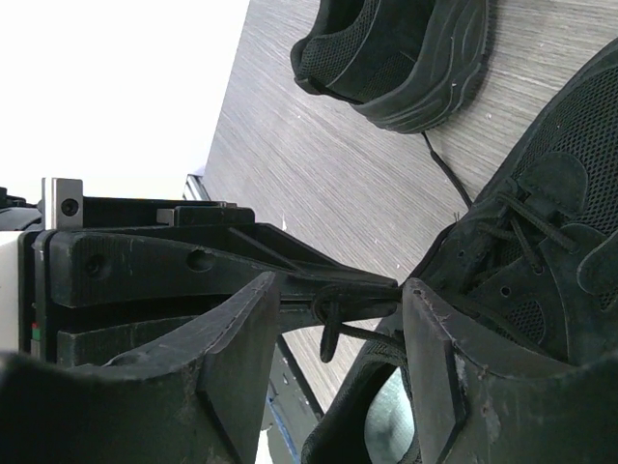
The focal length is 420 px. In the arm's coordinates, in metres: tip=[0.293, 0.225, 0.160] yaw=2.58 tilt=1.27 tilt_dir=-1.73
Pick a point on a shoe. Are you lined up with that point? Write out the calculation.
Shoe: pixel (389, 55)
Going straight down, the gripper lands at: (450, 287)
Gap right in the image ≈ -0.044 m
Gap up in the image ≈ 0.141 m
Image right, in the arm's axes = (cos(yaw), sin(yaw)) = (cos(2.58), sin(2.58)) = (-0.846, 0.533)
Image up, in the arm's axes = (-sin(yaw), cos(yaw)) = (-0.533, -0.846)
Move = gap right · image right + gap up · image up = -0.044 · (-0.846, 0.533) + 0.141 · (-0.533, -0.846) = (-0.038, -0.143) m
New position = tip + move = (0.293, 0.225) + (-0.038, -0.143) = (0.255, 0.082) m
Distance to move = √((-0.038)² + (-0.143)²) = 0.148 m
Lined up (within 0.02 m)? 0.148 ≥ 0.02, so no
